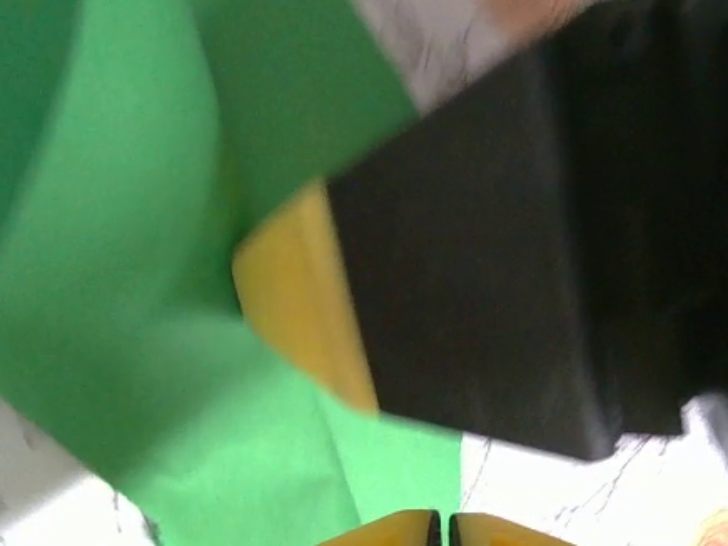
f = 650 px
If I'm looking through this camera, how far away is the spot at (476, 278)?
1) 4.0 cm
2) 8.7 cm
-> 2
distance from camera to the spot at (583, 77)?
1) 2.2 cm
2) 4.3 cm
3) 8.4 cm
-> 3
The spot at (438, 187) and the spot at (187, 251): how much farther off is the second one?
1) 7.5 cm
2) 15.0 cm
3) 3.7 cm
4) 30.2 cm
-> 3
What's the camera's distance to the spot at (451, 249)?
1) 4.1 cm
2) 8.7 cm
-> 2
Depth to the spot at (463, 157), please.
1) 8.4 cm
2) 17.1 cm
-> 1
